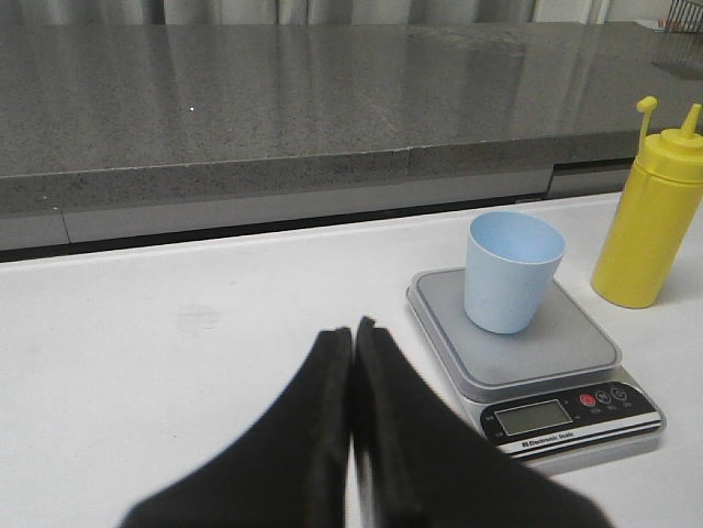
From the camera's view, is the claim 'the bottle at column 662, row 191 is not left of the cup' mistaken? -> no
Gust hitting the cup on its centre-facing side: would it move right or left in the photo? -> right
